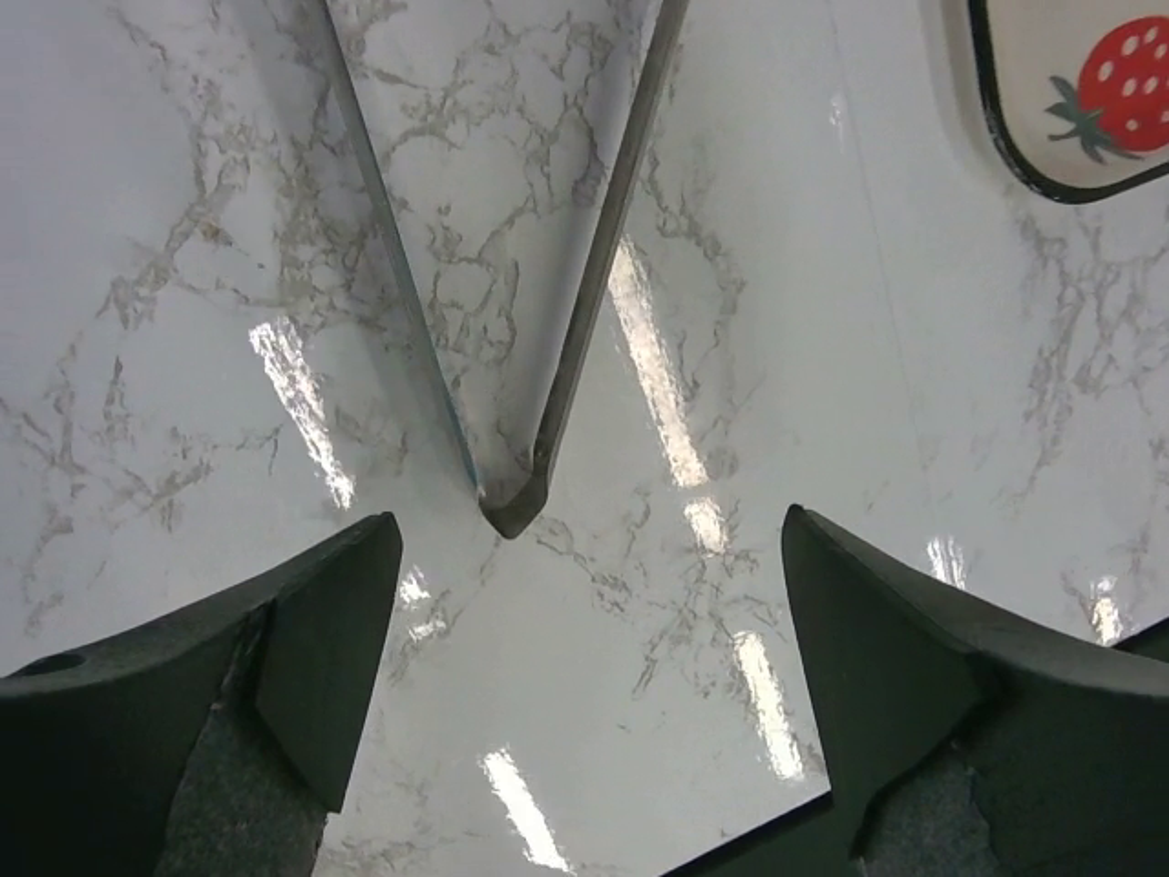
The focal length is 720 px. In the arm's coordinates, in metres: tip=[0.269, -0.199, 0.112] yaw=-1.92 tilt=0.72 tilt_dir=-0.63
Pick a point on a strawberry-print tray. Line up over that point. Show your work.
Strawberry-print tray: pixel (1073, 72)
Going straight down, the gripper lands at: (524, 443)
Gap right in the picture ≈ 0.194 m
Gap up in the picture ≈ 0.124 m
Picture right, in the arm's axes = (cos(yaw), sin(yaw)) = (cos(-1.92), sin(-1.92)) = (-0.342, -0.940)
Picture up, in the arm's axes = (-sin(yaw), cos(yaw)) = (0.940, -0.342)
Move = gap right × picture right + gap up × picture up = 0.194 × (-0.342, -0.940) + 0.124 × (0.940, -0.342) = (0.050, -0.225) m
Target = tip + move = (0.269, -0.199) + (0.050, -0.225) = (0.319, -0.424) m
Distance to move = √(0.050² + (-0.225)²) = 0.230 m
Lined up to begin with (within 0.02 m)? 0.230 ≥ 0.02, so no
